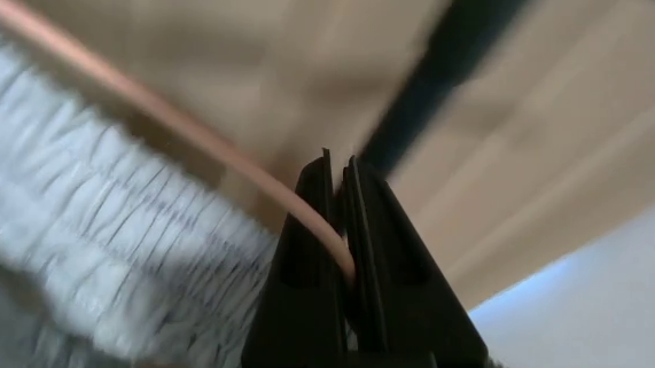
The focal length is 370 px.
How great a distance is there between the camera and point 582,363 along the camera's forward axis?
0.830m

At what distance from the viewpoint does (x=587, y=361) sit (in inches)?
32.31

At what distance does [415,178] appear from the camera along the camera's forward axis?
0.639m

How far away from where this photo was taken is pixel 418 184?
25.63 inches

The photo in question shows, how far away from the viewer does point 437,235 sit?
79.2cm

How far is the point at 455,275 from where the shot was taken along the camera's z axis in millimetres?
937

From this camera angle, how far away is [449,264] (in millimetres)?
887

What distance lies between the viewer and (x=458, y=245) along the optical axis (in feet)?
2.702
